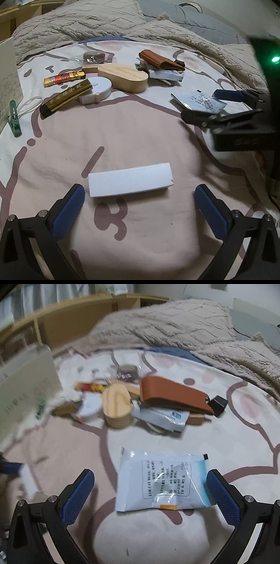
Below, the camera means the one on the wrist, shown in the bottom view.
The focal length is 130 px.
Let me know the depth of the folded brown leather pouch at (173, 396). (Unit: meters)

It's about 0.160 meters away.

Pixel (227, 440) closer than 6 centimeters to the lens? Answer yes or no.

no

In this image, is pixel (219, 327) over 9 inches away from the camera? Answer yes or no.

yes

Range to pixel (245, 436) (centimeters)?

14.6 centimeters.

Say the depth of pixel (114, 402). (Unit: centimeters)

Pixel (114, 402) sits about 19.2 centimeters away.

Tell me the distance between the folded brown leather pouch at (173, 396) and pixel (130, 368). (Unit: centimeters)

It comes to 14.8 centimeters.

